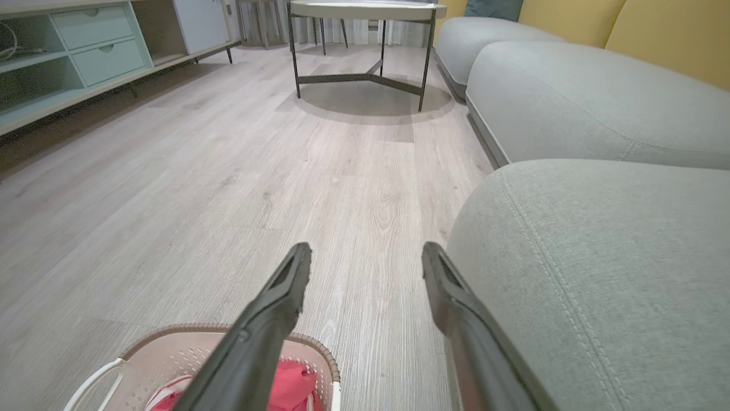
Report the point-to-point distance between the spot at pixel (272, 28) and the spot at pixel (252, 159). In meters, please. Round it.

2.77 m

What's the depth of the low pale-green cabinet at (74, 63) in this frame (meters)? Round it. If it isn't there, say none.

1.16 m

Where in the image can you see the basket? If it isn't there, say none.

(171, 349)

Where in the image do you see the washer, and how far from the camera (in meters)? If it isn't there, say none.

none

